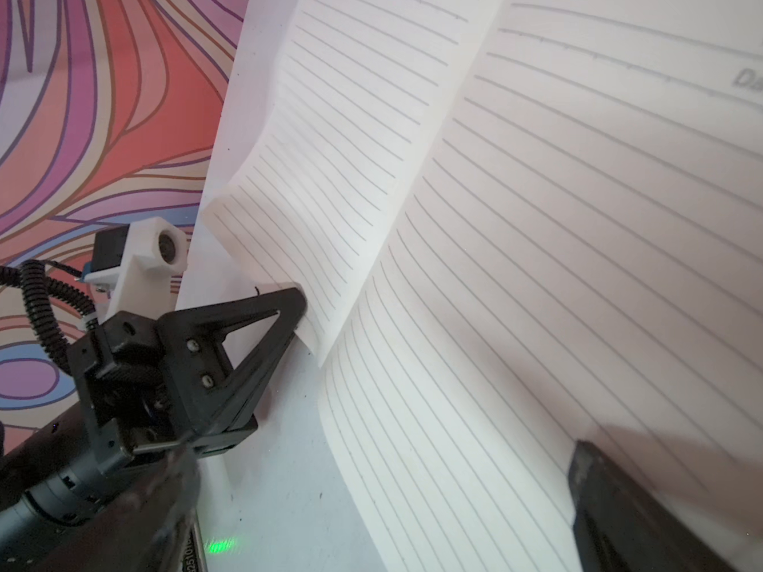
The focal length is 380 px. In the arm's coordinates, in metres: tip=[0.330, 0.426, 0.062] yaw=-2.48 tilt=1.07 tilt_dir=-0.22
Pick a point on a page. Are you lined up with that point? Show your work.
Page: at (662, 275)
Where the gripper would land if lowered vertically: (499, 444)
Offset right in the picture ≈ 0.053 m
Offset up in the picture ≈ 0.044 m
Picture right, in the arm's axes = (cos(yaw), sin(yaw)) = (cos(-2.48), sin(-2.48)) = (-0.789, -0.614)
Picture up, in the arm's axes = (-sin(yaw), cos(yaw)) = (0.614, -0.789)
Move = offset right × picture right + offset up × picture up = 0.053 × (-0.789, -0.614) + 0.044 × (0.614, -0.789) = (-0.015, -0.067) m
Goal = tip + move = (0.330, 0.426) + (-0.015, -0.067) = (0.315, 0.359) m
Distance to move = √((-0.015)² + (-0.067)²) = 0.069 m
Lined up (within 0.02 m)? 0.069 ≥ 0.02, so no
